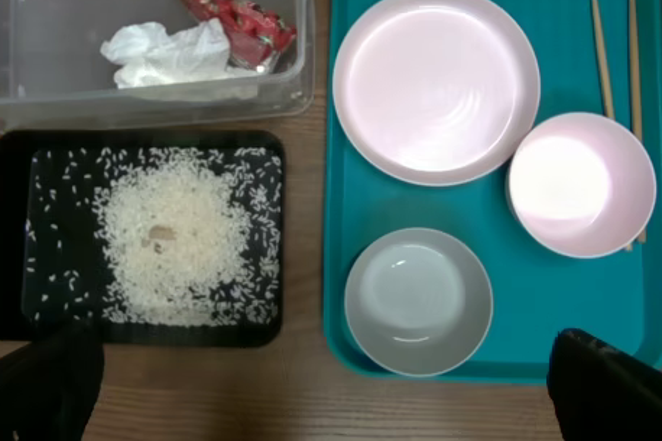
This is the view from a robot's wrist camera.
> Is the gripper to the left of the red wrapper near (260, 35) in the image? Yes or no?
no
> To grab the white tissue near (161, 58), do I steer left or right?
My answer: left.
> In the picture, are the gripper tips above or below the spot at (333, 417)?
In the picture, the gripper tips are above the spot at (333, 417).
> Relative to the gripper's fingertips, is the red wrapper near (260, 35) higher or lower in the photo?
The red wrapper near (260, 35) is higher in the photo.
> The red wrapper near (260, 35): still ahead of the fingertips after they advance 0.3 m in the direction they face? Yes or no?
yes
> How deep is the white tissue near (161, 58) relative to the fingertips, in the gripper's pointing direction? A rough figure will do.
About 0.35 m, forward only.
